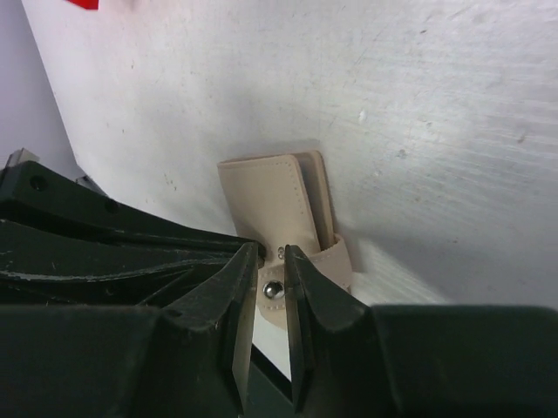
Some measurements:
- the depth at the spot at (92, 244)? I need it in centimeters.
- 15.4 centimeters
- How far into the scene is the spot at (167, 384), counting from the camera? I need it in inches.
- 1.5 inches
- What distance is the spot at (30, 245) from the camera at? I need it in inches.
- 5.4 inches
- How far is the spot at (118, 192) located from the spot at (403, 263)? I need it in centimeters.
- 44.5 centimeters
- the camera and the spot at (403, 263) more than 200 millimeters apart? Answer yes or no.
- no
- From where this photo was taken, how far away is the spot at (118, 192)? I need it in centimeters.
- 48.7 centimeters
